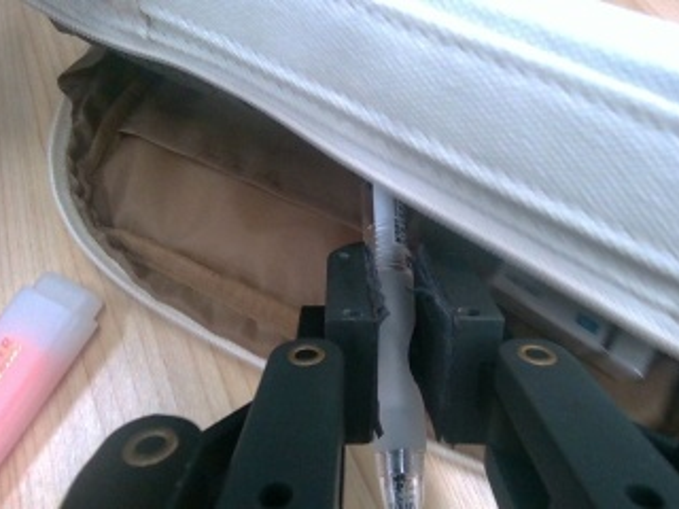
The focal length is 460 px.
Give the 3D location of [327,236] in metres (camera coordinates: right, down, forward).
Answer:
(-0.004, -0.006, 0.150)

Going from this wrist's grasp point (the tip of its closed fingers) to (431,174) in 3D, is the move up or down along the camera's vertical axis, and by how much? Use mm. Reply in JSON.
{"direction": "up", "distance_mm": 20}

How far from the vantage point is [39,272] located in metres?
0.16

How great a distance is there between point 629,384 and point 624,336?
14 millimetres

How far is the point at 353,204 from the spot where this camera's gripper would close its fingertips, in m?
0.05

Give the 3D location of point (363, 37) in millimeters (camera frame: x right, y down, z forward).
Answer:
(5, -42, 88)

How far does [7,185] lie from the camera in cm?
17.6

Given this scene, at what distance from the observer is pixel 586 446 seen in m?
0.05

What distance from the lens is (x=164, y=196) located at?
0.16m

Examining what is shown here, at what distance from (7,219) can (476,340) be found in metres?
0.17

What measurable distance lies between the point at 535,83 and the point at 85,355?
0.14m

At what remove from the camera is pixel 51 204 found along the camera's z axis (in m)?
0.17

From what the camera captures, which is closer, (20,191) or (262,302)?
(262,302)

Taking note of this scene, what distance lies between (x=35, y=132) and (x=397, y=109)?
0.545ft

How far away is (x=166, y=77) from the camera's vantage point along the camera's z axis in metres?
0.17

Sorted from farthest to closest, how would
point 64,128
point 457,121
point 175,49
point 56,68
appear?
point 56,68 > point 64,128 > point 175,49 > point 457,121

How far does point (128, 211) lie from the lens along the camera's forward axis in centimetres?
16.0

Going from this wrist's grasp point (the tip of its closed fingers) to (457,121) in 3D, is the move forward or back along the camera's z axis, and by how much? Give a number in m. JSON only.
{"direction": "back", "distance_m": 0.027}

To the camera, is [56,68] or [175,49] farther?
[56,68]

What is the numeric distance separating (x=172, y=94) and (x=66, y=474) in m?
0.13

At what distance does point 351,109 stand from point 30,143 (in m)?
0.16

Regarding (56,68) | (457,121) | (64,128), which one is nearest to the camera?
(457,121)

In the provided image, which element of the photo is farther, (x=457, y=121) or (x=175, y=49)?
(x=175, y=49)

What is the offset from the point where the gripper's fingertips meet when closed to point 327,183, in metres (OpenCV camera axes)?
(-0.016, -0.030, 0.043)

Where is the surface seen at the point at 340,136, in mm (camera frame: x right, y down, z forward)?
(0, -22, 85)

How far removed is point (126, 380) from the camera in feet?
0.47

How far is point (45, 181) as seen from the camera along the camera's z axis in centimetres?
17.5
